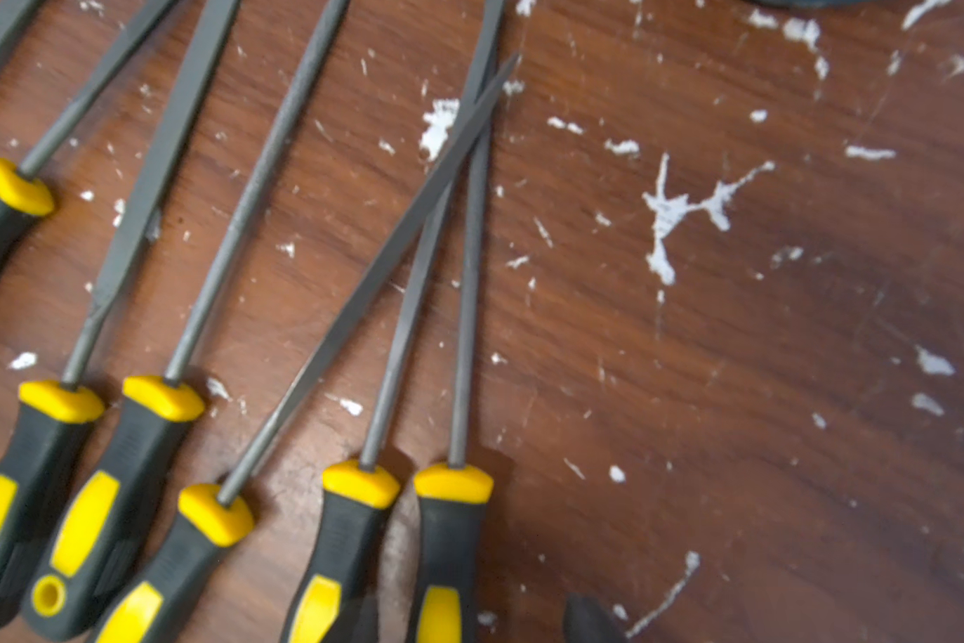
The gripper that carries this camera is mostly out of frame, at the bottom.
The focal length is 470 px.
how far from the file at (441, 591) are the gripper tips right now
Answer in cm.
0.9 cm

